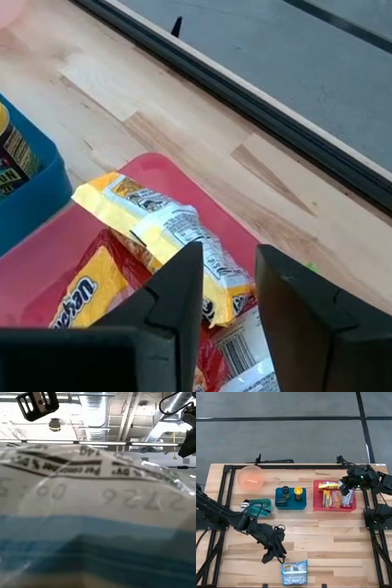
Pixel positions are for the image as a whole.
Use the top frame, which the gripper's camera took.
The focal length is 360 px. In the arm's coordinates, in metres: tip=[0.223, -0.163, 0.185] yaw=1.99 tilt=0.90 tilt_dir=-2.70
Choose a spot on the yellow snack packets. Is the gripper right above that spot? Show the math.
Yellow snack packets: pixel (165, 235)
Going straight down, the gripper lands at: (223, 319)
Error right in the image ~ -0.031 m
Error up in the image ~ 0.043 m
Image right, in the arm's axes = (cos(yaw), sin(yaw)) = (cos(1.99), sin(1.99)) = (-0.407, 0.913)
Image up, in the arm's axes = (-sin(yaw), cos(yaw)) = (-0.913, -0.407)
Move = error right * image right + error up * image up = -0.031 * (-0.407, 0.913) + 0.043 * (-0.913, -0.407) = (-0.027, -0.046) m
Goal = tip + move = (0.223, -0.163) + (-0.027, -0.046) = (0.196, -0.209) m
Length of the move = sqrt((-0.027)**2 + (-0.046)**2) = 0.053 m
Lined up (within 0.02 m)? 0.053 >= 0.02, so no
